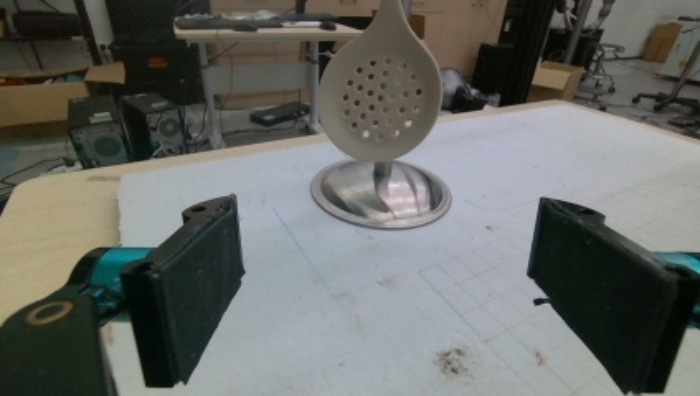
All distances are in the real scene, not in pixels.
Question: How far is point (294, 162) to point (164, 66)? Roughly is fine. Reply in plain English.
Answer: Point (294, 162) and point (164, 66) sit about 98 inches from each other.

Question: What distance is there between point (651, 180) and point (357, 164)? Roughly is fine. Reply in plain English.
Answer: From point (651, 180) to point (357, 164) it is 14 inches.

Question: Tell me how far into the scene point (651, 180) sits, measured from the camera. Roughly is fine. Reply in plain English.
Answer: The picture puts point (651, 180) at a depth of 17 inches.

Question: Which is further off, point (357, 164) or point (605, 94)? Reply in plain English.
Answer: Of the two, point (357, 164) and point (605, 94), the farther is point (605, 94).

Question: Need depth of point (504, 377) from the camera. Roughly is fine. Reply in plain English.
Answer: The estimated depth of point (504, 377) from the camera is 8 inches.

